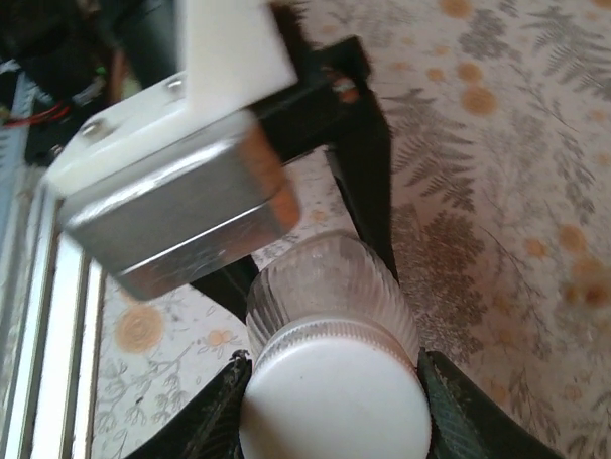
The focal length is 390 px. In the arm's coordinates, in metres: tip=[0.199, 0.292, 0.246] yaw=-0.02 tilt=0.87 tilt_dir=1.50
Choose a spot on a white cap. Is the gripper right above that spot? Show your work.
White cap: at (336, 412)
Spot straight below the gripper: (332, 375)
Gap right in the picture ≈ 0.000 m
Gap up in the picture ≈ -0.009 m
Picture right, in the arm's axes = (cos(yaw), sin(yaw)) = (cos(-0.02), sin(-0.02)) = (1.000, -0.020)
Picture up, in the arm's axes = (-sin(yaw), cos(yaw)) = (0.020, 1.000)
Move = gap right · picture right + gap up · picture up = 0.000 · (1.000, -0.020) + (-0.009) · (0.020, 1.000) = (0.000, -0.009) m
Target = tip + move = (0.199, 0.292) + (0.000, -0.009) = (0.199, 0.283) m
Distance to move = √(0.000² + (-0.009)²) = 0.009 m
Lined up (within 0.02 m)? 0.009 < 0.02, so yes
